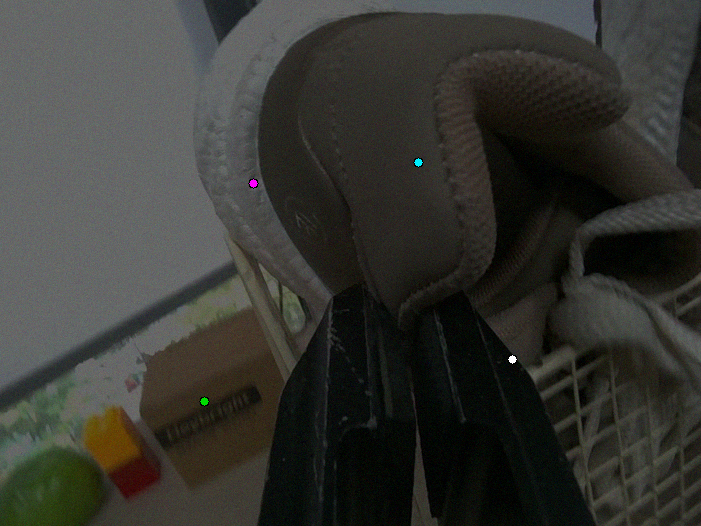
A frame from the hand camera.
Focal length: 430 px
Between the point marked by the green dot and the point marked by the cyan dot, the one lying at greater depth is the point marked by the green dot.
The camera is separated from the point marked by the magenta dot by four inches.
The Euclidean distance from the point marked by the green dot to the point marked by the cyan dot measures fourteen inches.
